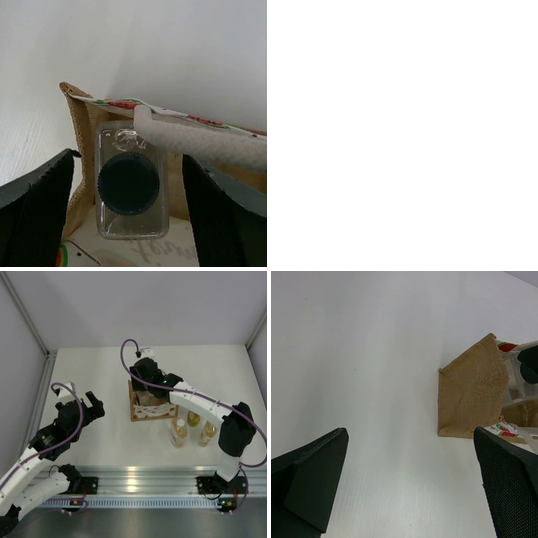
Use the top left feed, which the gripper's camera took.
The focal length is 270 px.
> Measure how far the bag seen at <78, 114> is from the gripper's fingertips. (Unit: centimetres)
5.5
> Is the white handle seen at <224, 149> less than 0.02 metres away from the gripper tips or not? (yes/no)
no
